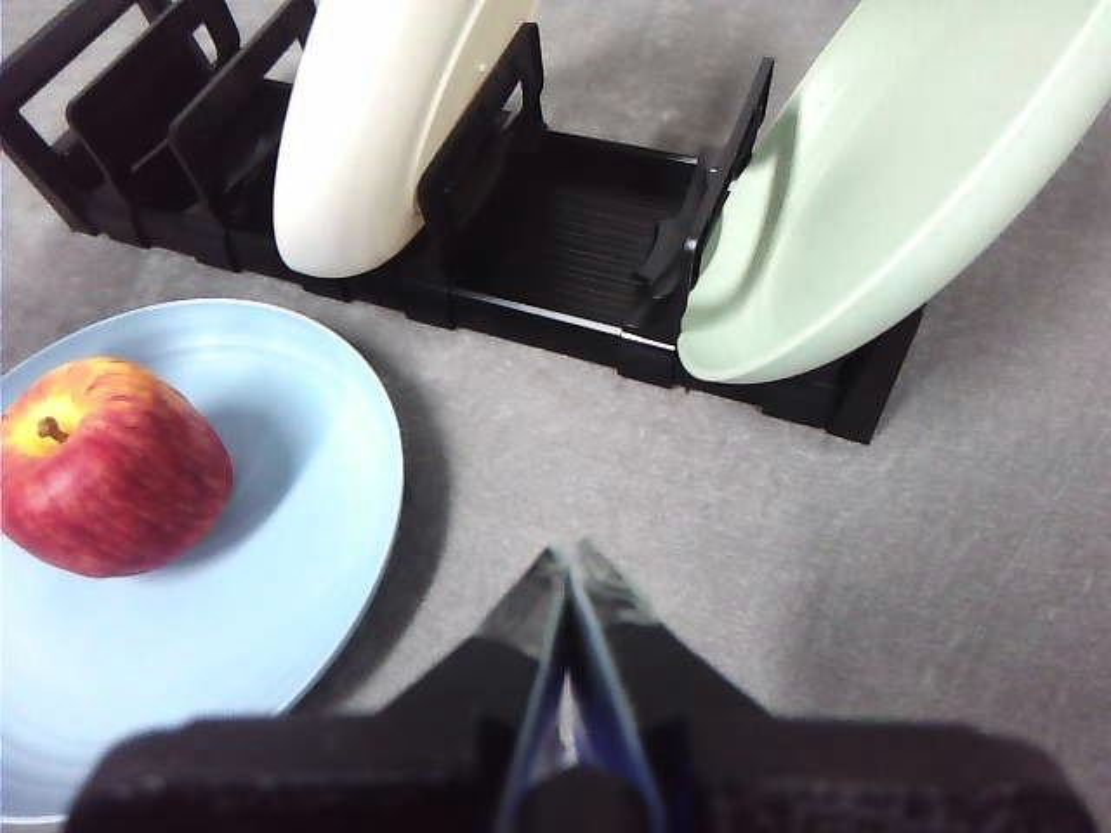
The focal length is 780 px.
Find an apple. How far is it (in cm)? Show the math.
Pixel: (117, 469)
Edge pixels: (116, 358), (116, 575)
Apparent span = 575 - 358 = 217 px
Real span ≈ 7.2 cm
Distance from the camera = focal length × real span / apparent span = 780 × 7.2 / 217 = 25.9 cm
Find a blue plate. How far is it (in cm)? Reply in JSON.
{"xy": [226, 632], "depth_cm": 27.6}
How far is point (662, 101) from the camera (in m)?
0.408
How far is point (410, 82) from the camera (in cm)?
22.2
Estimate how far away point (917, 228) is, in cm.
17.4
